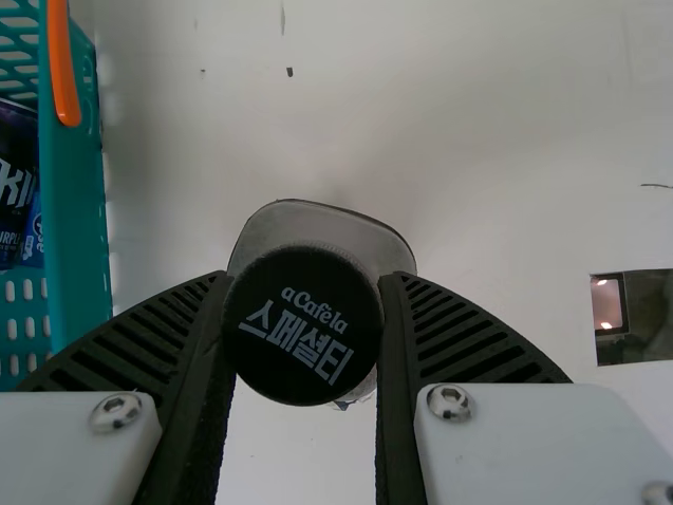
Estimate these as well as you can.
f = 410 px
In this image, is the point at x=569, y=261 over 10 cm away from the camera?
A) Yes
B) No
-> A)
